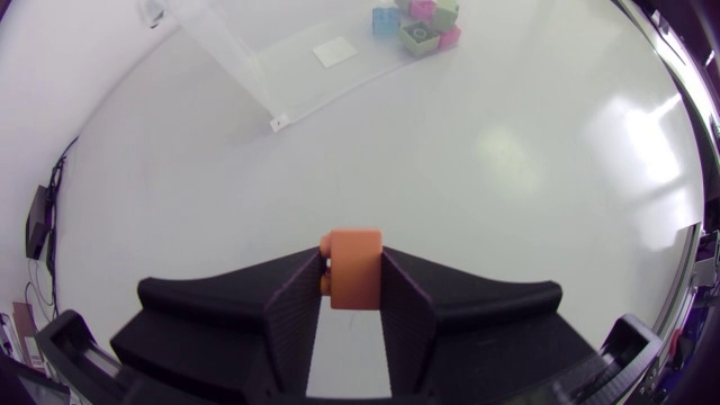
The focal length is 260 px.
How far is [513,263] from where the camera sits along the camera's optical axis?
0.172m

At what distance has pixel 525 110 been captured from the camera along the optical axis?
0.210 meters

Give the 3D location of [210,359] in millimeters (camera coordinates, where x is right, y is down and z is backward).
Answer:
(-24, 31, -32)

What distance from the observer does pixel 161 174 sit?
247 millimetres

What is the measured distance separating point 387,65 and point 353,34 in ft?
0.218

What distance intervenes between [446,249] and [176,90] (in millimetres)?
392

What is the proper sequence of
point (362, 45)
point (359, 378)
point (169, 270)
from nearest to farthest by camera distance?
point (359, 378)
point (169, 270)
point (362, 45)

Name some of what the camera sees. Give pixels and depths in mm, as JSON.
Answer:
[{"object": "orange duplo brick", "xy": [351, 267], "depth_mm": 95}]

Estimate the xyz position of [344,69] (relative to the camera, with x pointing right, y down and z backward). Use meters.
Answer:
(-0.005, -0.121, -0.251)

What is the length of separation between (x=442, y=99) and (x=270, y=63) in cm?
20.0

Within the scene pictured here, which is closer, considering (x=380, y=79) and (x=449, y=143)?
(x=449, y=143)

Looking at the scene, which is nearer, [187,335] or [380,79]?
[187,335]

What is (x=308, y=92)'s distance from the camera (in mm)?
247

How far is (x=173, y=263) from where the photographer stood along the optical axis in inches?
8.32

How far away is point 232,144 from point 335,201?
0.128m

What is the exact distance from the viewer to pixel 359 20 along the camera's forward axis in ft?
0.886

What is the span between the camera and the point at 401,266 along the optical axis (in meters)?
0.073

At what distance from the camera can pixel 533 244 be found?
0.567 feet
